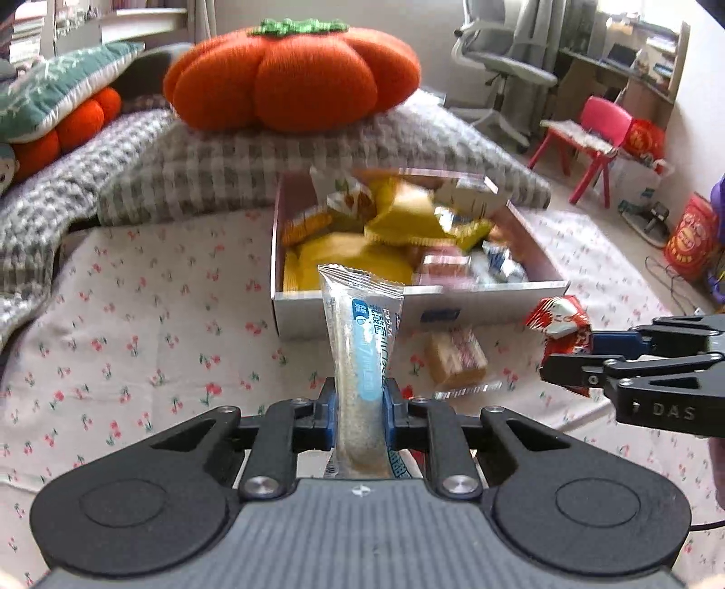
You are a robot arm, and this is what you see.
Measured from the camera, the point at (528, 127) sits behind the pink chair at (594, 135) by 549 mm.
Comparing the point at (479, 328) and the office chair at (503, 68), the smaller distance from the camera belongs to the point at (479, 328).
Between the pink chair at (594, 135) and the office chair at (503, 68), the distance is 562 mm.
The distance from the point at (164, 456) to the point at (93, 304) is 302 mm.
Out of the point at (579, 231) and the point at (547, 459), closest to the camera is the point at (547, 459).
From where the picture was taken, the point at (164, 456) is about 64 mm away.
